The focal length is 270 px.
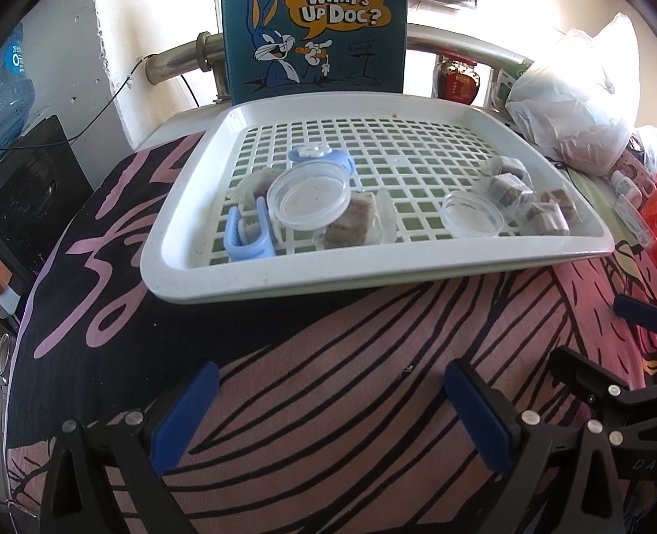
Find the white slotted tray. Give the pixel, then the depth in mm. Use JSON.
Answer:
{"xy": [255, 279], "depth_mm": 99}

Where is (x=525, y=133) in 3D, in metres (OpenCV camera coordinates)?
(0.291, -0.204, 0.289)

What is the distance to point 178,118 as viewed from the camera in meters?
0.373

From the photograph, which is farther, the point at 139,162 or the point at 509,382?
the point at 139,162

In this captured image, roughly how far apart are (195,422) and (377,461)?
0.235ft

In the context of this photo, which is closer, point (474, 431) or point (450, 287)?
point (474, 431)

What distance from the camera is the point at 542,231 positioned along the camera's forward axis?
13.2 centimetres

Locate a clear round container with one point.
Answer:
(309, 197)

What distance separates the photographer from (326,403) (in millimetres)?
102

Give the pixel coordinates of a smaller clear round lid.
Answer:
[471,213]

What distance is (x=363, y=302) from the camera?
133 mm

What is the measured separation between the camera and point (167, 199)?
139 mm

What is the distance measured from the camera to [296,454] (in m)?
0.088

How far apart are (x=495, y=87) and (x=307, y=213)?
0.534 meters

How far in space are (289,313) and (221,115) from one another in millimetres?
228

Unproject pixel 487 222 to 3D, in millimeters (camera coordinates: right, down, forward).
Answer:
(101, -29, 149)

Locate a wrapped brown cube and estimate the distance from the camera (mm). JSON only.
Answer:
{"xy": [351, 221], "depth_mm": 129}

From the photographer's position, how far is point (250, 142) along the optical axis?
0.232m

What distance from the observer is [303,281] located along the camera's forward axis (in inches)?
3.84

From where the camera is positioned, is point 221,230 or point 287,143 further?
point 287,143

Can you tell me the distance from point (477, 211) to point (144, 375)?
0.713ft
